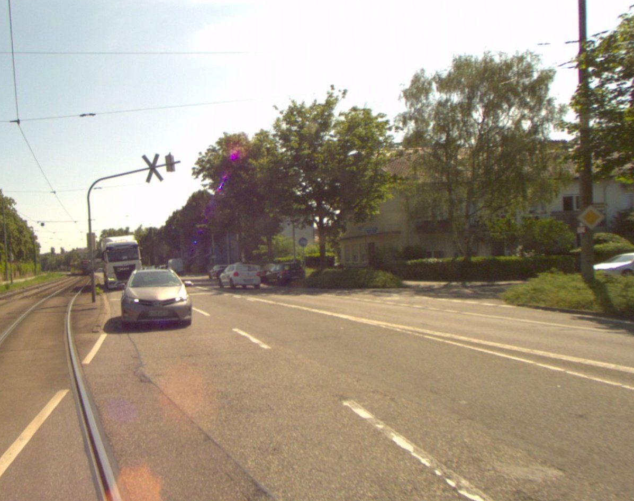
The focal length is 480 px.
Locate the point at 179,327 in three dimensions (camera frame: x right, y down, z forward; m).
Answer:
(-3.75, 2.07, 12.43)

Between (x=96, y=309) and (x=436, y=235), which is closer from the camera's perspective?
(x=96, y=309)

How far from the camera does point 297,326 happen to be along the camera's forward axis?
40.9ft

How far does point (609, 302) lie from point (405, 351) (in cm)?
809

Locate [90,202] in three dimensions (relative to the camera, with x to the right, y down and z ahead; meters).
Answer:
(-9.41, -2.04, 18.46)

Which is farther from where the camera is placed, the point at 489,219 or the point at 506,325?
the point at 489,219

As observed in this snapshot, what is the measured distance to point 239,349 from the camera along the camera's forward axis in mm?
9208

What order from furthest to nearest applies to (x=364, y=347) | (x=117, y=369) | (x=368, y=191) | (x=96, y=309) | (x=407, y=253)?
(x=407, y=253), (x=368, y=191), (x=96, y=309), (x=364, y=347), (x=117, y=369)

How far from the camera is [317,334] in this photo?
11.1 metres

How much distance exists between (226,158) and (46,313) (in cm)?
2635

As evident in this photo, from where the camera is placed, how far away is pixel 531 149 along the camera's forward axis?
29994 millimetres

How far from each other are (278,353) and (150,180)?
44.2 feet

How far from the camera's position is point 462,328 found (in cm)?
1198

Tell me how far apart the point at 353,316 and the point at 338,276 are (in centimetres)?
1503

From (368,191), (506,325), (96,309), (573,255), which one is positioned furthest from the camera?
(573,255)

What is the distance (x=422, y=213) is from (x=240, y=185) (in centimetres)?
1533

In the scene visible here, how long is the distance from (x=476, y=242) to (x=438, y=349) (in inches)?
1219

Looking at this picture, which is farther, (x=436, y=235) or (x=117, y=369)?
(x=436, y=235)

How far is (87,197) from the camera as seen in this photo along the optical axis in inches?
697

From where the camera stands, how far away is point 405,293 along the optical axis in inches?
893

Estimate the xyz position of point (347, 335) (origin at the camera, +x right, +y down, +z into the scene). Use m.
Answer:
(0.51, 1.85, 10.95)

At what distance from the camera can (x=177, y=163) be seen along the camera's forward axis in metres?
20.1

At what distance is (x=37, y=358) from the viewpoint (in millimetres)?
7715
